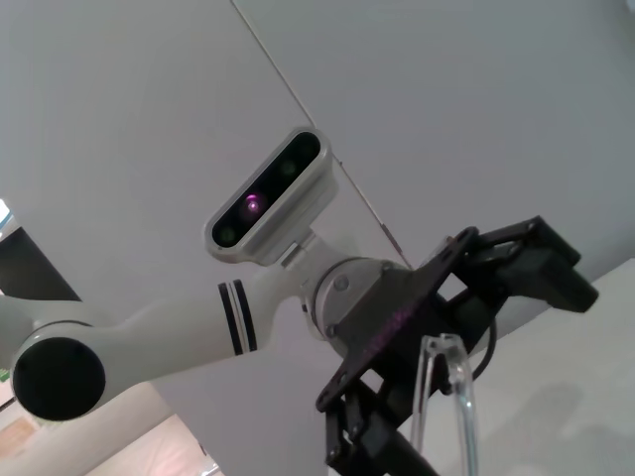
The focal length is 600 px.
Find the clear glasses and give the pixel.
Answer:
(457, 397)

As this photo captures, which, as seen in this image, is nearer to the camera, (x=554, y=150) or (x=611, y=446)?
(x=611, y=446)

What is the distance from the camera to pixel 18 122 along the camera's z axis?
0.650m

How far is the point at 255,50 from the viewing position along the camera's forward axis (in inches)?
24.97

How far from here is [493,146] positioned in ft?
2.199

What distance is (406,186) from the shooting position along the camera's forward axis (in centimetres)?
67.6

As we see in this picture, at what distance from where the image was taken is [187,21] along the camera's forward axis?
626 mm

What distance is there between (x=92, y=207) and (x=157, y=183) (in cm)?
7.7

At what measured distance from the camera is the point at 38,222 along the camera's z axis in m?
0.676

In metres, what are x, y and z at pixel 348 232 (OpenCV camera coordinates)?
(0.028, -0.008, 0.687)

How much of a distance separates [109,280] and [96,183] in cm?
11.1

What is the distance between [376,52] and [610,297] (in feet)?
1.263

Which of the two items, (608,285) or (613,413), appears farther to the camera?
(608,285)

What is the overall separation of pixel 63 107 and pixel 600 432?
616 millimetres

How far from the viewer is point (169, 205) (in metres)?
0.674

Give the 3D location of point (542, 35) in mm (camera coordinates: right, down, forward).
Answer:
(231, -217, 643)

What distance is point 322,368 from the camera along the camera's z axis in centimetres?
72.7
